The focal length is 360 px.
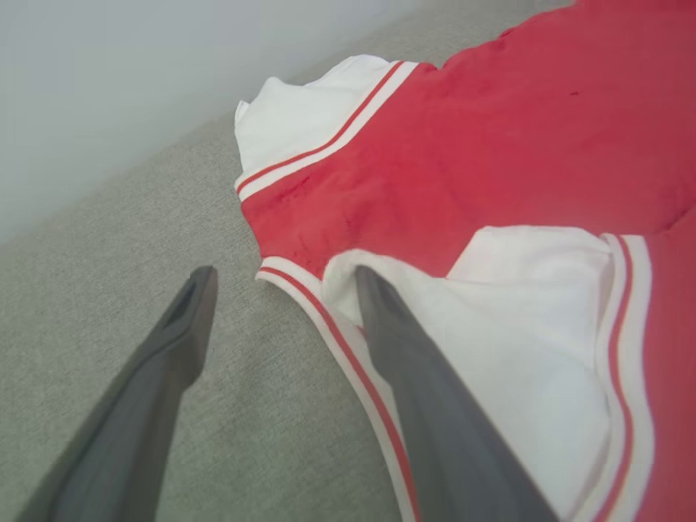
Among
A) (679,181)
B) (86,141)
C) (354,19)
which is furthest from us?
(354,19)

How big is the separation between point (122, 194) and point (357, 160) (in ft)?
0.644

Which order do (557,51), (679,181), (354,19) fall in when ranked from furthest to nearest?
(354,19), (557,51), (679,181)

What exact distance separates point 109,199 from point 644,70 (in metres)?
0.402

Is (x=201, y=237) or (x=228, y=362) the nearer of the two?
(x=228, y=362)

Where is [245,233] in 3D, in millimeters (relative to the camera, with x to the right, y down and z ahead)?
(-64, -18, 218)

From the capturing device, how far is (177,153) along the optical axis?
292 millimetres

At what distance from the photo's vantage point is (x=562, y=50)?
0.271 metres

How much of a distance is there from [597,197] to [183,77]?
42.2cm

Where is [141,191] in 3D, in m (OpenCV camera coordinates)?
(-0.166, -0.057, 0.268)

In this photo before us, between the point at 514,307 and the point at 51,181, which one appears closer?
the point at 514,307

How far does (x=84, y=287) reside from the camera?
216 mm

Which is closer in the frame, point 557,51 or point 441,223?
point 441,223

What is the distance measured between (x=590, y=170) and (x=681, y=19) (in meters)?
0.186

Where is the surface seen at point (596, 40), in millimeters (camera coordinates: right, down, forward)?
(185, -164, 272)

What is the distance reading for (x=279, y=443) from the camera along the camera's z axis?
0.154m

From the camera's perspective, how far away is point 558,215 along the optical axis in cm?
19.4

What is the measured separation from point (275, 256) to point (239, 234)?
3.7 cm

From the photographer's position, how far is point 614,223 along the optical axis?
188mm

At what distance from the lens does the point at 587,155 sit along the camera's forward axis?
0.214 meters

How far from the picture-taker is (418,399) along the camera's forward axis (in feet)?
0.234

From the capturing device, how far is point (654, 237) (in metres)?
0.182

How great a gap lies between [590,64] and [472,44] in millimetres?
90
